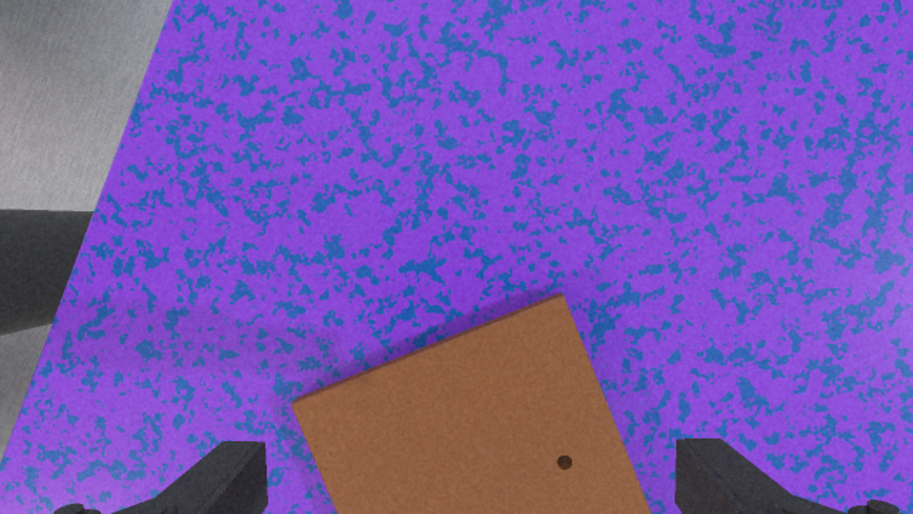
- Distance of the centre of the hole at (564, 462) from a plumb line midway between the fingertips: 42 mm
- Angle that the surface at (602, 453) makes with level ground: 0°
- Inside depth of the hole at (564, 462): 4 mm
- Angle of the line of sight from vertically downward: 4°
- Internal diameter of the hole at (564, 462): 5 mm
